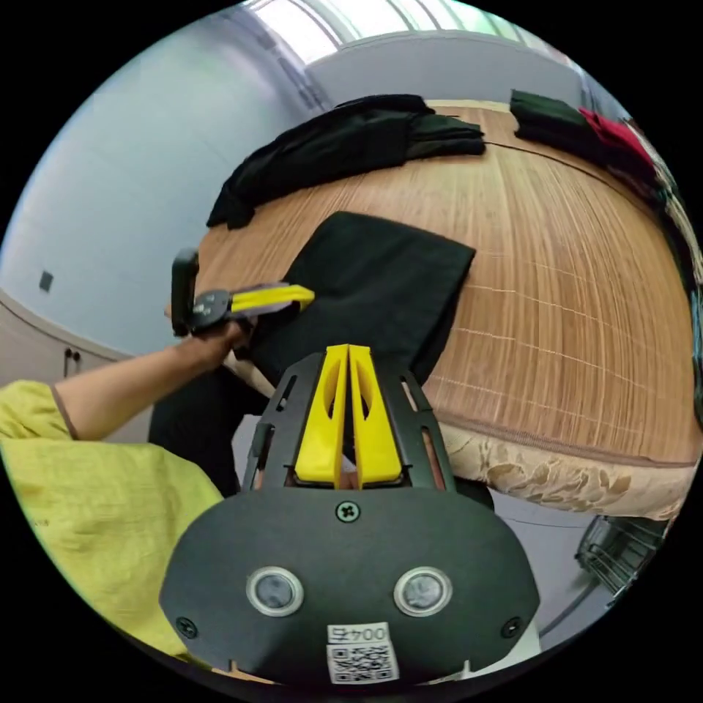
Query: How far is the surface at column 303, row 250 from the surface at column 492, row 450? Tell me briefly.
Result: The distance is about 437 millimeters.
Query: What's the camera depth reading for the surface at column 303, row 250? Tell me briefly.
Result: It's roughly 354 millimeters from the lens.
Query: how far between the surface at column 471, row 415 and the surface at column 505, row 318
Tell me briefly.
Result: I get 137 millimeters.
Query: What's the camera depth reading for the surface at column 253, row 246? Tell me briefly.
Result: Approximately 498 millimeters.
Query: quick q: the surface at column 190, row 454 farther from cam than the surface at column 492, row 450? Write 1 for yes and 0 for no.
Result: 1
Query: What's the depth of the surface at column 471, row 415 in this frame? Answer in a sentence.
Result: The camera is 210 millimeters from the surface at column 471, row 415.
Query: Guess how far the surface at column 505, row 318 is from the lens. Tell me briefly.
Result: Somewhere near 223 millimeters.
